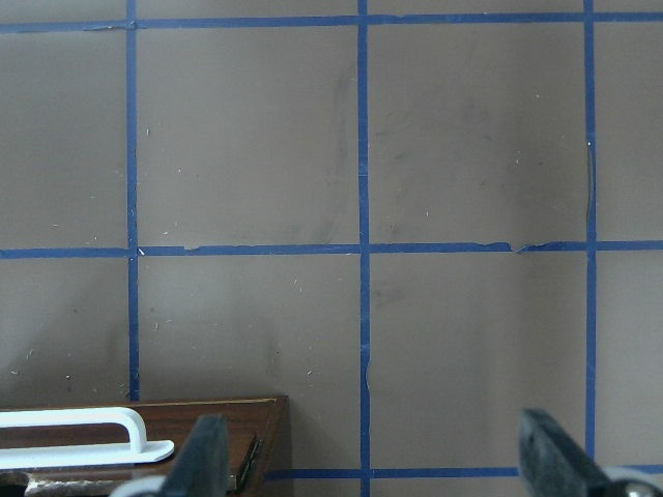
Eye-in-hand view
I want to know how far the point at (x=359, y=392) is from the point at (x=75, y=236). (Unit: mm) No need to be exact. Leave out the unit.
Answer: 344
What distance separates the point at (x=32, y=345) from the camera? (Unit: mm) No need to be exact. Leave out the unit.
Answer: 511
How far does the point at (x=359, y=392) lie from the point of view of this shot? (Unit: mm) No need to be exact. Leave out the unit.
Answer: 510
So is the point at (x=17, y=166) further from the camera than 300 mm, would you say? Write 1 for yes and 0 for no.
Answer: 1
